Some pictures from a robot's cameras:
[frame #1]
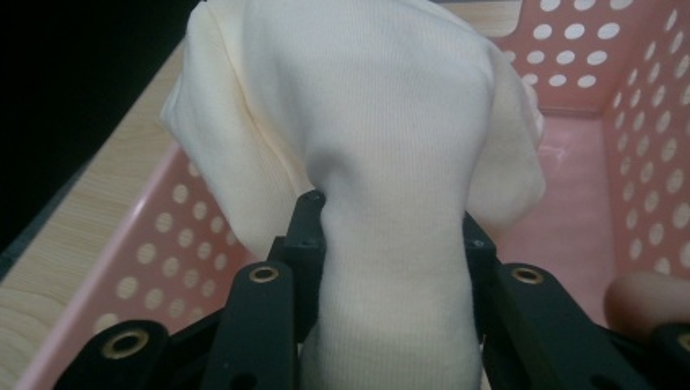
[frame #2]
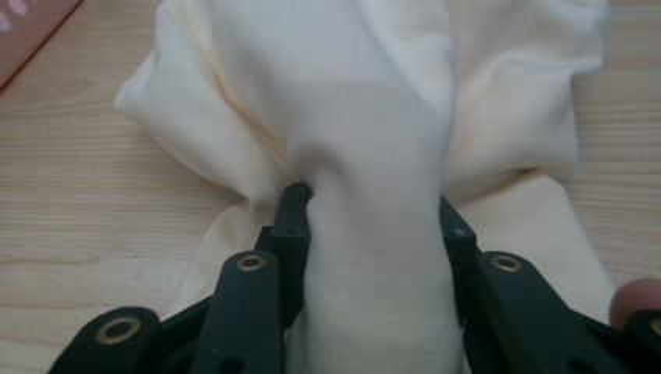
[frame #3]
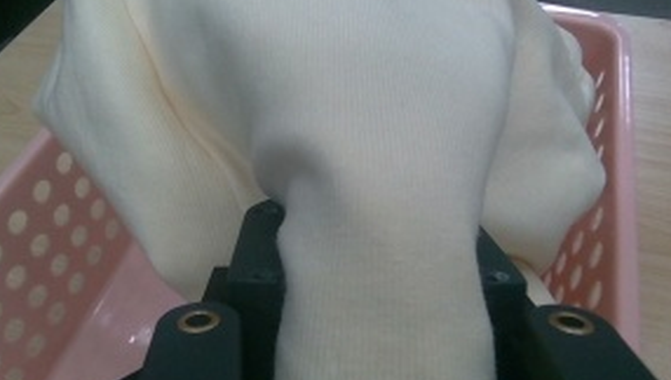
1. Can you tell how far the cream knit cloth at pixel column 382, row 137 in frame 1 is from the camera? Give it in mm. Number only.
77
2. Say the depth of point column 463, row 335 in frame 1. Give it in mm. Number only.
68
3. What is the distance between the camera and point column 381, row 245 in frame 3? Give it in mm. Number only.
73
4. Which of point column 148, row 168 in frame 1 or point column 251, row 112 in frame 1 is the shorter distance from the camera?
point column 251, row 112 in frame 1
